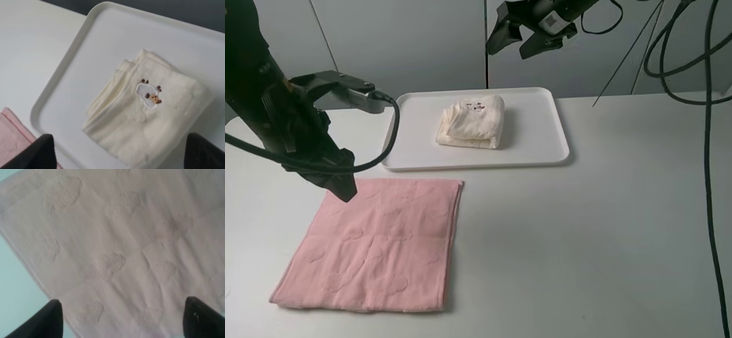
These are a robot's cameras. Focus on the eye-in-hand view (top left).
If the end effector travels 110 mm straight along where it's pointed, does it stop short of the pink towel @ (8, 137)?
Yes.
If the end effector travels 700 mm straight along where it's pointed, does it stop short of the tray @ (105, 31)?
No.
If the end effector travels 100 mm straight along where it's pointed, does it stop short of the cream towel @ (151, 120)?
Yes.
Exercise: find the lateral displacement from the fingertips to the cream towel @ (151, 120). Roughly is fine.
5 cm to the right.
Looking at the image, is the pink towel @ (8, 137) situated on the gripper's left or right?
Left.
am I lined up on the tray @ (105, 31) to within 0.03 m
Yes.
